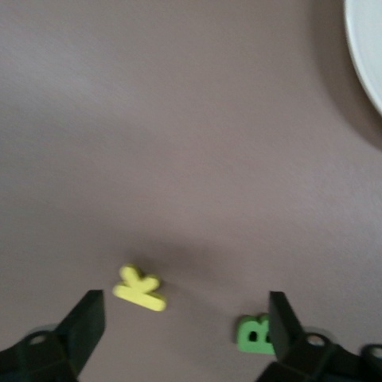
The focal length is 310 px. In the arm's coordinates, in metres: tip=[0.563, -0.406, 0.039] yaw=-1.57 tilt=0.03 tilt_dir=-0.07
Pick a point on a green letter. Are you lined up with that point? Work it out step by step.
Green letter: at (253, 334)
Going straight down, the gripper lands at: (190, 281)
Error right in the image ≈ 0.042 m
Error up in the image ≈ -0.037 m
Image right, in the arm's axes = (cos(yaw), sin(yaw)) = (cos(-1.57), sin(-1.57)) = (0.001, -1.000)
Image up, in the arm's axes = (-sin(yaw), cos(yaw)) = (1.000, 0.001)
Move = error right · image right + error up · image up = 0.042 · (0.001, -1.000) + (-0.037) · (1.000, 0.001) = (-0.037, -0.042) m
Goal = tip + move = (0.563, -0.406) + (-0.037, -0.042) = (0.526, -0.448) m
Distance to move = √((-0.037)² + (-0.042)²) = 0.056 m
Lined up (within 0.02 m)? 0.056 ≥ 0.02, so no
